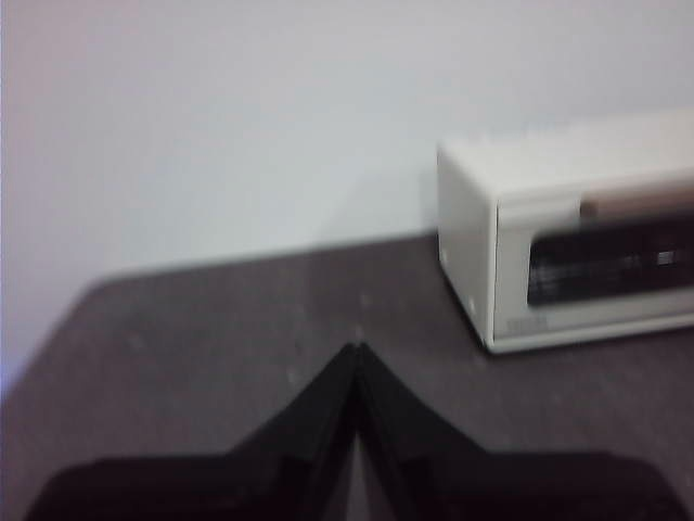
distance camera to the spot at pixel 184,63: 27.7 inches
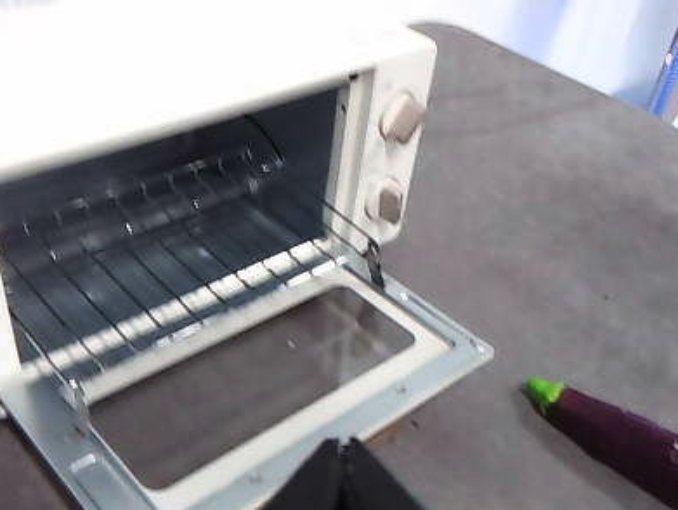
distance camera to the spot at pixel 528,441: 22.0 inches
